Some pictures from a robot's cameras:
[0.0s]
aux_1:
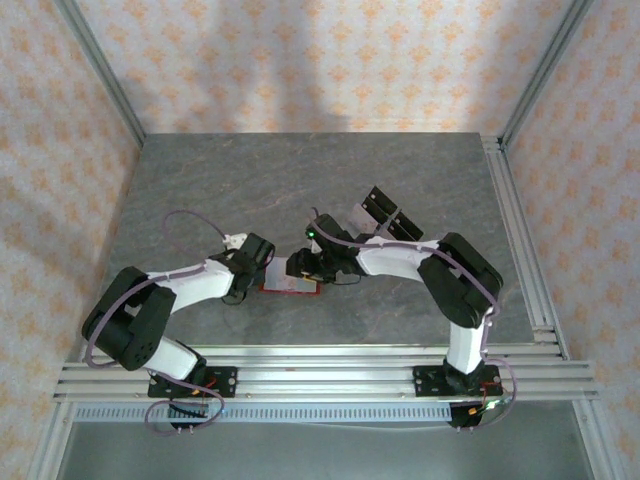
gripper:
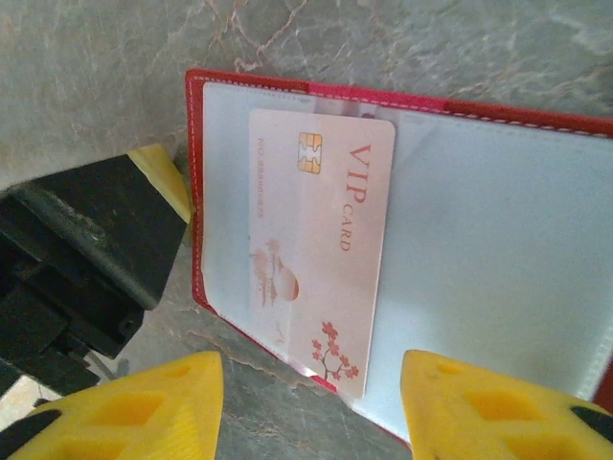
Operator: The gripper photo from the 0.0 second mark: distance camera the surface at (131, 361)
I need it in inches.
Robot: Around 11.0 inches
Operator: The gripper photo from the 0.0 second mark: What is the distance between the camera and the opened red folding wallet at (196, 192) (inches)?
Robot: Around 6.6 inches
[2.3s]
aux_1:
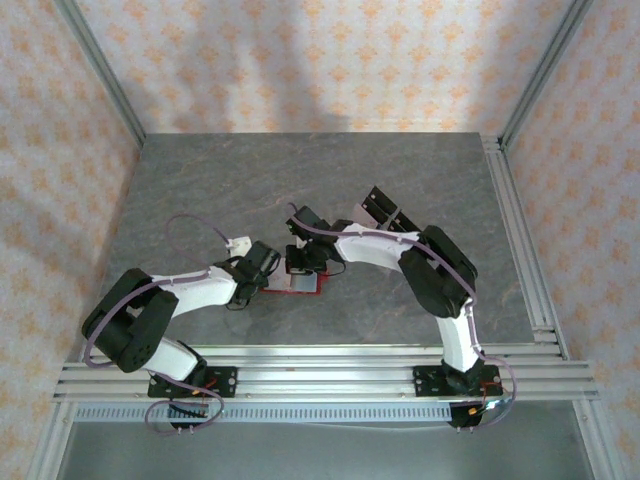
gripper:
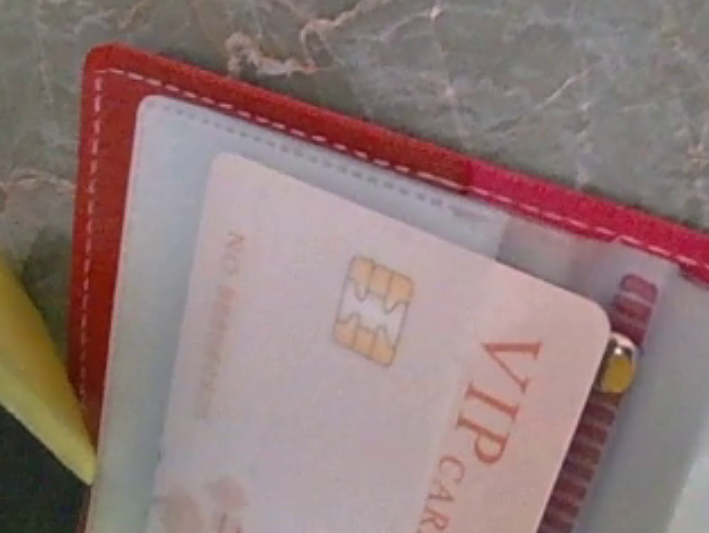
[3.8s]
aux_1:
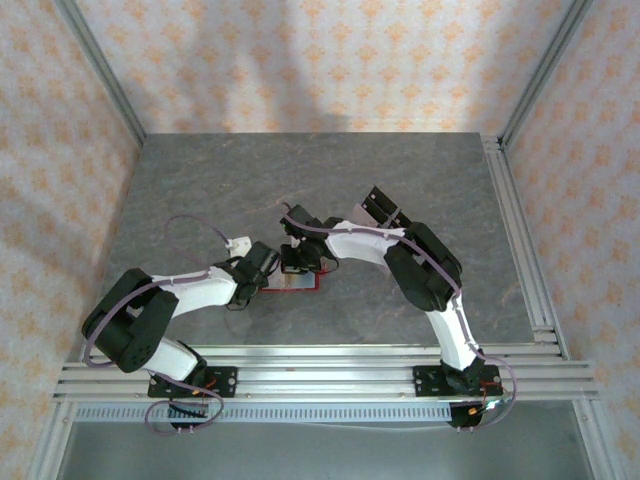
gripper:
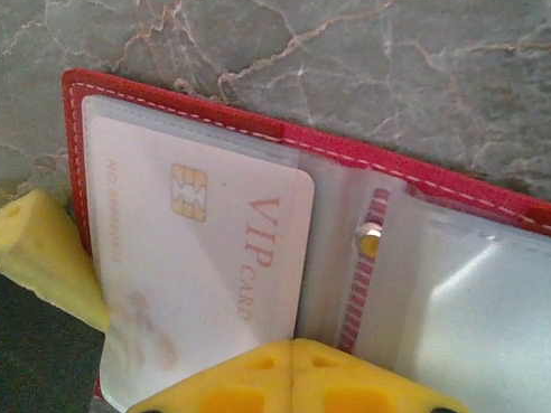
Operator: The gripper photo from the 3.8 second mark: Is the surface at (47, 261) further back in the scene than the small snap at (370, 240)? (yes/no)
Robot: Yes
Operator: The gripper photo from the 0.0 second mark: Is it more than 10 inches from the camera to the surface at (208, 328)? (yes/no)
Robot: No
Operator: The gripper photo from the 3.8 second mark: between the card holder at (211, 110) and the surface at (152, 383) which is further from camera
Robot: The surface at (152, 383)
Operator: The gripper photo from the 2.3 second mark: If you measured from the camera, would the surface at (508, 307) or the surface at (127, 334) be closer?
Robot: The surface at (508, 307)
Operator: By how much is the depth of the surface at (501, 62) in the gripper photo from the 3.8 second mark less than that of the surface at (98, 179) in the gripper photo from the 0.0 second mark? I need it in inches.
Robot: 2.5 inches
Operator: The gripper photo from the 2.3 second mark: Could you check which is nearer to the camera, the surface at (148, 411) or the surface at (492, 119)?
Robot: The surface at (492, 119)
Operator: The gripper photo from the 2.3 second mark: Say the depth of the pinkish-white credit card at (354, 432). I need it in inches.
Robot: Around 4.3 inches
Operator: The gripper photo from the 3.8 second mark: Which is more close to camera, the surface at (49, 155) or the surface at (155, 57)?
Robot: The surface at (155, 57)
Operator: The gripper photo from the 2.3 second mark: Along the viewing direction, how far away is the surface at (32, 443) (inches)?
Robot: Around 4.9 inches
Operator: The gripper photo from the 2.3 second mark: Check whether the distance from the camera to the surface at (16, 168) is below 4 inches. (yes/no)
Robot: No
